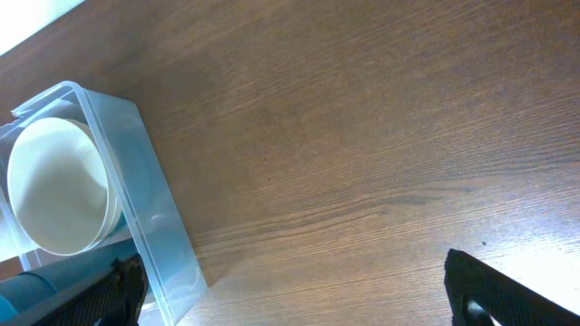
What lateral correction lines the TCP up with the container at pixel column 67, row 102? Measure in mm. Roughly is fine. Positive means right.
-264
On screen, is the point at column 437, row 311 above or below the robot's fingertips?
below
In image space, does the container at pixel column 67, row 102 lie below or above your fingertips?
above
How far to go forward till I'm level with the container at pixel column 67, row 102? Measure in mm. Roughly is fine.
272
